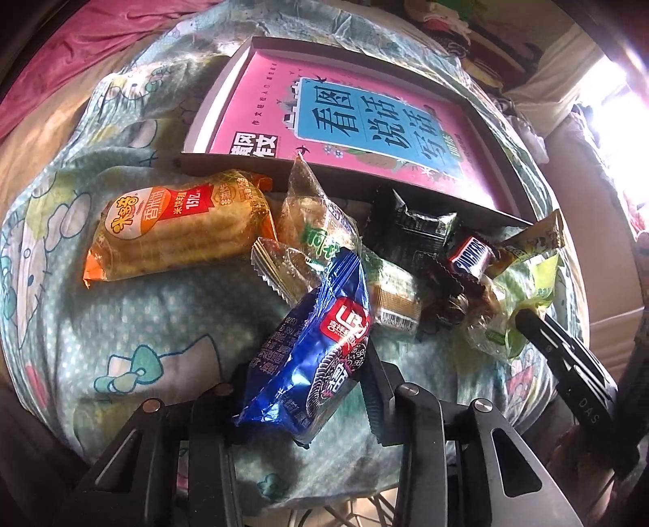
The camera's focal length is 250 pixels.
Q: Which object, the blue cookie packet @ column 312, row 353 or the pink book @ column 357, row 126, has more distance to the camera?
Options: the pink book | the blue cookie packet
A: the pink book
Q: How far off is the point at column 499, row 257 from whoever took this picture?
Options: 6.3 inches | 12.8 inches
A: 6.3 inches
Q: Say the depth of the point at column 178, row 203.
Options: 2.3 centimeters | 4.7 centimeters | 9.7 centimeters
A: 9.7 centimeters
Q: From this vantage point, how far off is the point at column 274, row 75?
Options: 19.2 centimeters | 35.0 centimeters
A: 19.2 centimeters
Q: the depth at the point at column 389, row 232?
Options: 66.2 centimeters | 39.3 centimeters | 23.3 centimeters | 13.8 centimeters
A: 13.8 centimeters
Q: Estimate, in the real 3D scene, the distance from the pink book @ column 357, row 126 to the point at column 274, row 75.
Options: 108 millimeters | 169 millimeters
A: 108 millimeters
